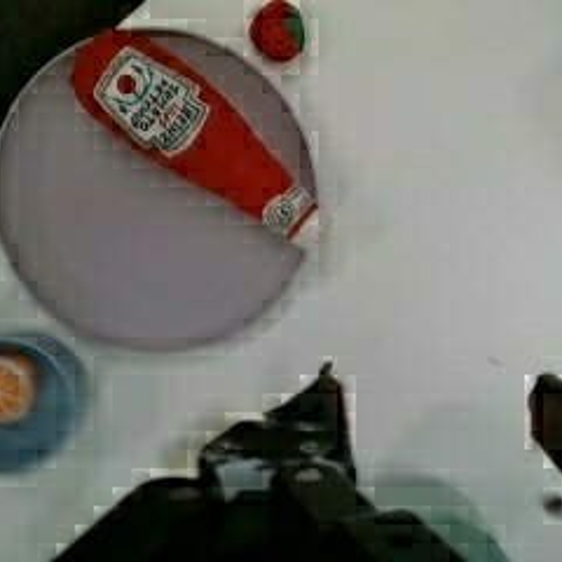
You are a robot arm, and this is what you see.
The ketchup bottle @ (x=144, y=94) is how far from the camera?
54 centimetres
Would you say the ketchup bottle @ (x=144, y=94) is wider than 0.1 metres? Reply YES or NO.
NO
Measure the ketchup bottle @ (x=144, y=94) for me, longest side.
22 centimetres
